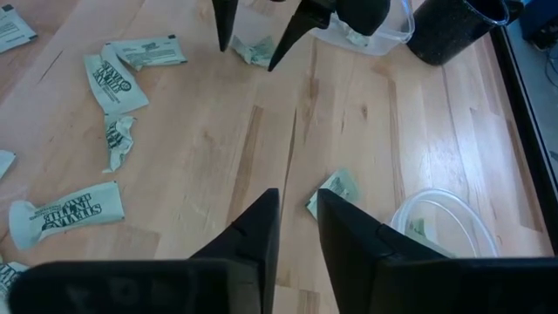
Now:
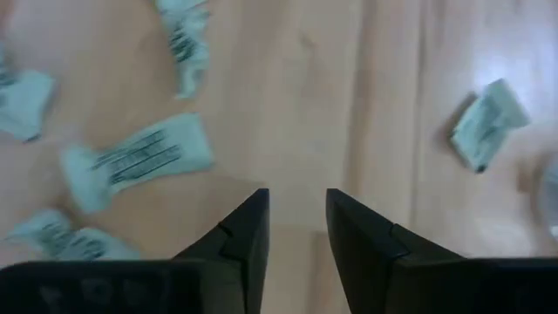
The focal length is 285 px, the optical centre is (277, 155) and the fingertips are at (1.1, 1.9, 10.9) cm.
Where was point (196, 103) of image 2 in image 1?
[118, 176]
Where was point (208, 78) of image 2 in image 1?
[129, 160]
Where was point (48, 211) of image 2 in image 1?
out of view
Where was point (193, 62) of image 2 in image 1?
[121, 148]
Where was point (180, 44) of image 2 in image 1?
[113, 136]
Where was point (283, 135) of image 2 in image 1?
[181, 199]
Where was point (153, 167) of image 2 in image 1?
[78, 218]
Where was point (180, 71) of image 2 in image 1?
[110, 154]
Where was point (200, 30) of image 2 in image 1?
[127, 129]
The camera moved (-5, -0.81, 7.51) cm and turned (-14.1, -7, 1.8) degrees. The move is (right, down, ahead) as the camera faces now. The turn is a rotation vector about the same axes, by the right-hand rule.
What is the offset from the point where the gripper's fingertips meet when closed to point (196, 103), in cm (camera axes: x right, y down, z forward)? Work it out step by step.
In image 1: (118, 176)
Lens distortion: small
Corrected for the turn = (118, 176) rotated by (14.1, 7, -1.8) degrees = (159, 110)
Disparity in x = 159 - 196 = -37 px
Pixels from centre = 159 - 277 = -118 px
Depth = (focal length * move right - pixels from centre * move ahead) / disparity = (285 * (-5) - (-118) * 7.51) / (-37) = (-1425 - (-886.18)) / (-37) = -538.82 / (-37) = 14.6 cm
Right of the camera = (x - centre x) * depth / focal length = (196 - 277) * 14.6 / 285 = -4.1 cm
Down from the camera = (y - centre y) * depth / focal length = (103 - 155) * 14.6 / 285 = -2.7 cm
From the fingertips = (right, down, depth) - fingertips = (-4.1, -2.7, 14.6) - (1.1, 1.9, 10.9) = (-5.2, -4.6, 3.7) cm
Is that point where the fingertips would close? no
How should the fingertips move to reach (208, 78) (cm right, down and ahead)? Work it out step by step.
In image 1: (129, 160)
Lens distortion: small
Corrected for the turn = (129, 160) rotated by (14.1, 7, -1.8) degrees = (167, 94)
Disparity in x = 167 - 208 = -41 px
Pixels from centre = 167 - 277 = -110 px
Depth = (focal length * move right - pixels from centre * move ahead) / disparity = (285 * (-5) - (-110) * 7.51) / (-41) = (-1425 - (-826.1)) / (-41) = -598.9 / (-41) = 14.6 cm
Right of the camera = (x - centre x) * depth / focal length = (208 - 277) * 14.6 / 285 = -3.5 cm
Down from the camera = (y - centre y) * depth / focal length = (78 - 155) * 14.6 / 285 = -3.9 cm
From the fingertips = (right, down, depth) - fingertips = (-3.5, -3.9, 14.6) - (1.1, 1.9, 10.9) = (-4.6, -5.8, 3.7) cm
Is that point where the fingertips would close? no
